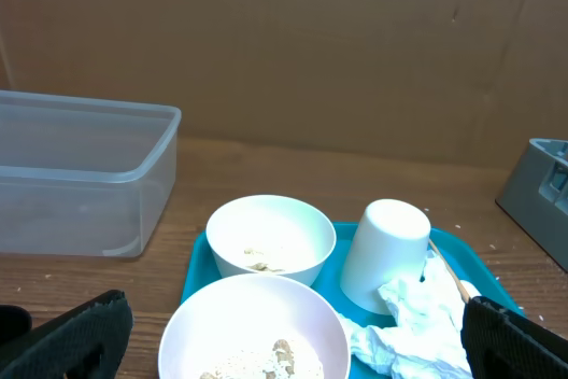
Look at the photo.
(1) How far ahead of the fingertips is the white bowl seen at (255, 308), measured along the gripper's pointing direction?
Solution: 11.9 cm
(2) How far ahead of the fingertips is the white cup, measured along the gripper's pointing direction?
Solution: 16.2 cm
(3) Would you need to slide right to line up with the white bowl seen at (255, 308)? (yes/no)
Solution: no
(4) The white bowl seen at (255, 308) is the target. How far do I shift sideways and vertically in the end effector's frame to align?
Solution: left 3.0 cm, down 12.1 cm
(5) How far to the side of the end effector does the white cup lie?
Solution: right 7.3 cm
